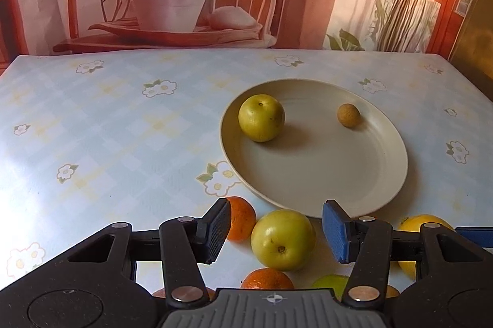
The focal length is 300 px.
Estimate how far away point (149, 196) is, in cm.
23.2
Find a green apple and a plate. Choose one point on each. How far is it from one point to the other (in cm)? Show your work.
Green apple: pixel (282, 238), depth ≈ 18.4 cm
Plate: pixel (317, 161), depth ≈ 28.4 cm
Offset across the image ≈ 5.5 cm
Depth offset = 28.4 - 18.4 = 10.0 cm
Straight-line distance = √(offset across the image² + depth offset²) = √(5.5² + 10.0²) = 11.4 cm
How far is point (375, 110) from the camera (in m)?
0.319
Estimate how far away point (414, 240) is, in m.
0.085
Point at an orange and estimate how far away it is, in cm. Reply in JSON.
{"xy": [262, 278], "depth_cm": 17.3}
